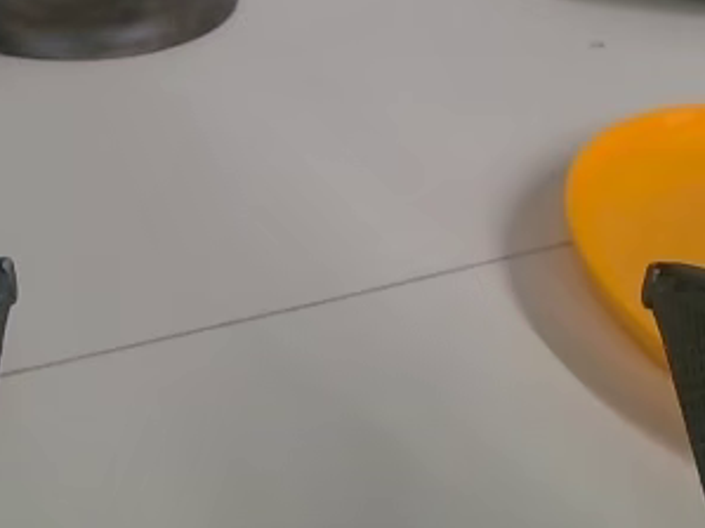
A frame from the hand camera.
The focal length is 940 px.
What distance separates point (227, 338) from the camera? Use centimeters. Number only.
27.7
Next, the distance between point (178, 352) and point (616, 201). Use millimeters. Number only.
164
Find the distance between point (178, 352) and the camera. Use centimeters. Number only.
26.9
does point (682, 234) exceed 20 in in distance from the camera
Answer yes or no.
No
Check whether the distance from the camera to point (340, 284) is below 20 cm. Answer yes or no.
No
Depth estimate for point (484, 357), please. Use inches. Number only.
11.1
